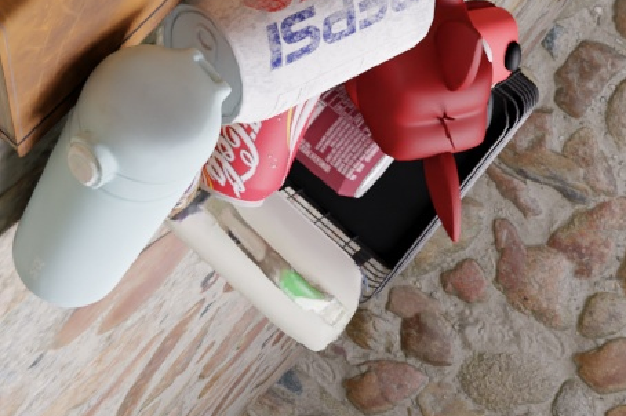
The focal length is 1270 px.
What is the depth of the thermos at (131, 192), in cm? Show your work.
Edges: (186, 48), (48, 303)
Real size across the view ≈ 14.4 cm
Size in the image = √((186 − 48)² + (303 − 48)²) = 290 px
Depth = focal length × real size ÷ size in the image = 1270 × 14.4 ÷ 290 = 63.1 cm
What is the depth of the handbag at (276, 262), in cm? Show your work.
Edges: (198, 192), (347, 326)
Real size across the view ≈ 13.9 cm
Size in the image = √((347 − 198)² + (326 − 192)²) = 200 px
Depth = focal length × real size ÷ size in the image = 1270 × 13.9 ÷ 200 = 88.3 cm
